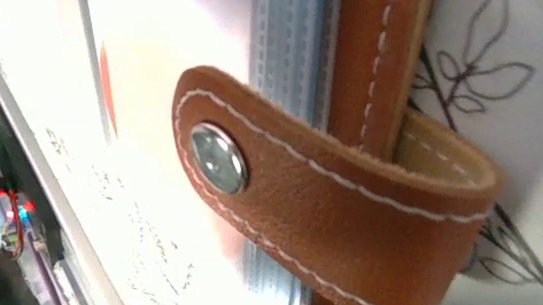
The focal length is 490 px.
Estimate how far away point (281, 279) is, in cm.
9.1
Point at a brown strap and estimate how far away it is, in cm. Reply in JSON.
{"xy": [365, 223], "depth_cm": 5.2}
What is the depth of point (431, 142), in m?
0.057
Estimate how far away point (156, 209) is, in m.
0.153
